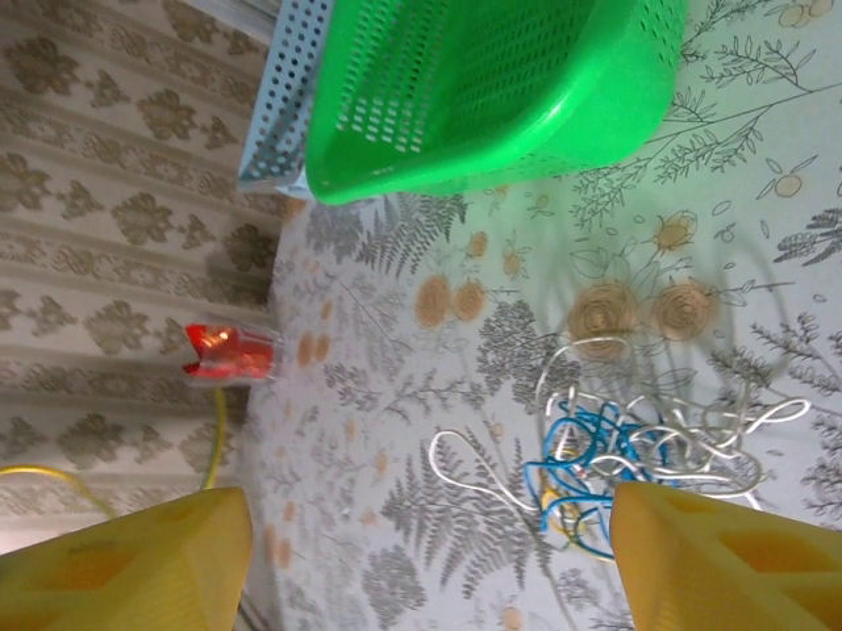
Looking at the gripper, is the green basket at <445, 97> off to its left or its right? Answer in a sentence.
The side of the gripper that the green basket at <445, 97> is on is the right.
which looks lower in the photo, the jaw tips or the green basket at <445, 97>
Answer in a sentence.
The jaw tips are lower in the photo.
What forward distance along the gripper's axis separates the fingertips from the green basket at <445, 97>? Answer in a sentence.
The green basket at <445, 97> lies ahead of the gripper tips, along the gripper axis, by 0.371m.
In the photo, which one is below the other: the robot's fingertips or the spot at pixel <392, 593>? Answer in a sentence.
In the photo, the spot at pixel <392, 593> is below the robot's fingertips.
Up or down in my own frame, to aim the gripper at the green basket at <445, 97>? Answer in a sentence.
To aim directly at the green basket at <445, 97>, the end effector must shift, in its own frame, up.
